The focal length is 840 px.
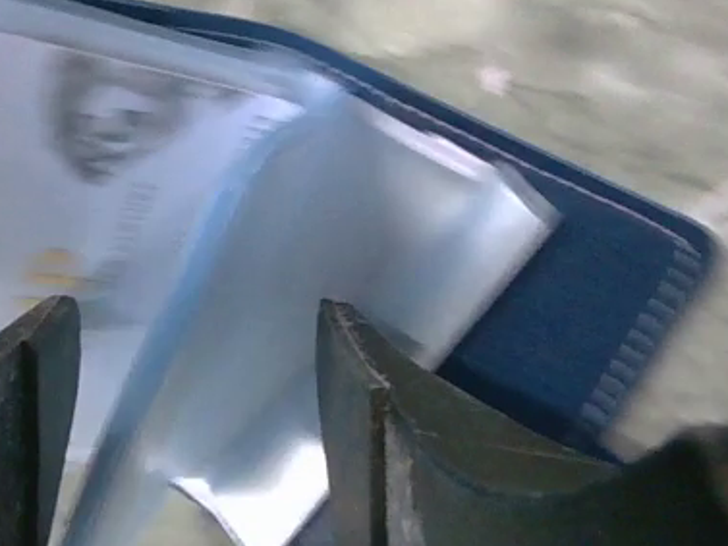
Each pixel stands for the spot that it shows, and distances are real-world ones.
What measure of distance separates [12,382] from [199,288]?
4.6 centimetres

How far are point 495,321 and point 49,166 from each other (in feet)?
0.261

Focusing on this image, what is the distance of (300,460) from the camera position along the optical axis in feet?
0.550

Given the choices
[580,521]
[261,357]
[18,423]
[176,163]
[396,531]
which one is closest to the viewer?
[580,521]

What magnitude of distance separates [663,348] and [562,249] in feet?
0.072

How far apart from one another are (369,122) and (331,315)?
0.109ft

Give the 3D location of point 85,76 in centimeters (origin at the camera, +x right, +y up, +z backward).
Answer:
(-4.2, 2.9, -11.9)

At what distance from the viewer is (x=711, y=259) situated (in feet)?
0.449

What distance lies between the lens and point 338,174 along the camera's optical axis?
14.0cm

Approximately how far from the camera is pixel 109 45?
0.389 feet

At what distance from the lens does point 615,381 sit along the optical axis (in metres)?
0.148

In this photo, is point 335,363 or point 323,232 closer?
point 335,363

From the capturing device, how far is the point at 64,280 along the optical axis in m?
0.138

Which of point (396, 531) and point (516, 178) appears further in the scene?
point (516, 178)

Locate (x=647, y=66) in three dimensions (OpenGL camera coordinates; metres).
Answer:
(0.042, 0.031, -0.131)

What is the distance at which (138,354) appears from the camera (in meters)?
0.152

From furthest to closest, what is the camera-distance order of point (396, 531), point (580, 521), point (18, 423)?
point (18, 423) > point (396, 531) > point (580, 521)

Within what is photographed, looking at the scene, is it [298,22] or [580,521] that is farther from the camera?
[298,22]

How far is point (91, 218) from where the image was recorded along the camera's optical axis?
5.27 inches

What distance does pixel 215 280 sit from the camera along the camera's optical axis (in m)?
0.142

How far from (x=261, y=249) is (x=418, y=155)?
31mm

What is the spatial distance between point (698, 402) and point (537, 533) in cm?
10.6

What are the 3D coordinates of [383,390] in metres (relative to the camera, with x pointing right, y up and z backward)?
(0.002, -0.014, -0.100)
